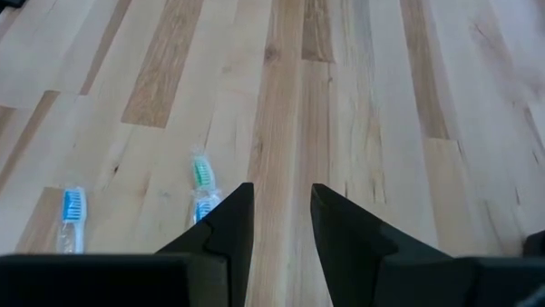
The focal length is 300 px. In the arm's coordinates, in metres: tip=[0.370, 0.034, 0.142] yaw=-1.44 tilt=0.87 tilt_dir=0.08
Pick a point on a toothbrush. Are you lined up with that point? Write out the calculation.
Toothbrush: at (74, 214)
Going straight down, the gripper lands at: (256, 256)
Error right in the picture: about -0.149 m
Error up in the picture: about 0.028 m
Picture right, in the arm's axes = (cos(yaw), sin(yaw)) = (cos(-1.44), sin(-1.44)) = (0.130, -0.991)
Picture up, in the arm's axes = (-sin(yaw), cos(yaw)) = (0.991, 0.130)
Move = error right * picture right + error up * picture up = -0.149 * (0.130, -0.991) + 0.028 * (0.991, 0.130) = (0.008, 0.151) m
Goal = tip + move = (0.370, 0.034) + (0.008, 0.151) = (0.378, 0.185) m
Length of the move = sqrt(0.008^2 + 0.151^2) = 0.151 m
Lined up (within 0.02 m)? 0.151 >= 0.02, so no
